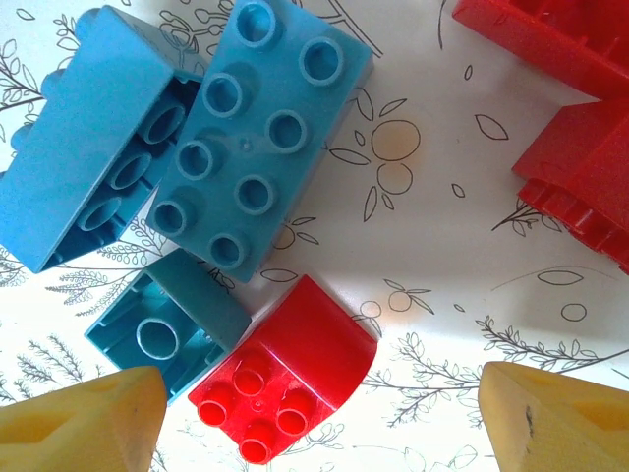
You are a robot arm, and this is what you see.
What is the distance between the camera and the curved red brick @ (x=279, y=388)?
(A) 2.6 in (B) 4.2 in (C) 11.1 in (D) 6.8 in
(B) 4.2 in

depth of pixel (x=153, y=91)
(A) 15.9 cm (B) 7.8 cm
(B) 7.8 cm

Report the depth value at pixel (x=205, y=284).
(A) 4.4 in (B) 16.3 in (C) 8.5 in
(A) 4.4 in

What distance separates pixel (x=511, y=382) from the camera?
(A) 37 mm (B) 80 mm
(B) 80 mm

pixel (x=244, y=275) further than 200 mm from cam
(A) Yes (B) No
(B) No

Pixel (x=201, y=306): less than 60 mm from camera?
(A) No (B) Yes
(A) No

